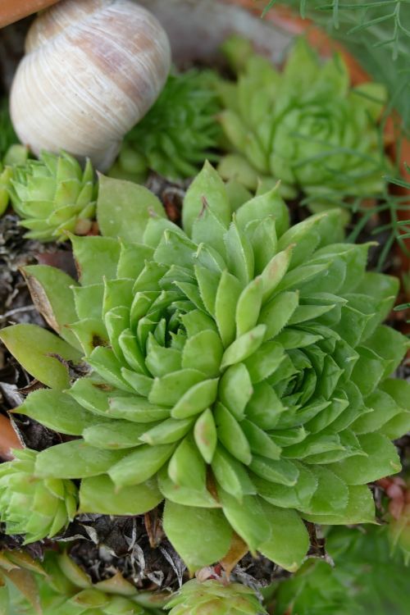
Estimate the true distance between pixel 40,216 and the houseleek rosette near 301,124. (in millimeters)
69 millimeters
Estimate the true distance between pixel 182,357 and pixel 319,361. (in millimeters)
27 millimeters
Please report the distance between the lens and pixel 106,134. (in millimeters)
203 millimeters
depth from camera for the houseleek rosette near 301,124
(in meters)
0.226 meters
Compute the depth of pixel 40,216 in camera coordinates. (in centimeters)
20.0 centimeters
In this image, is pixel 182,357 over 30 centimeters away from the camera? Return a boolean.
false
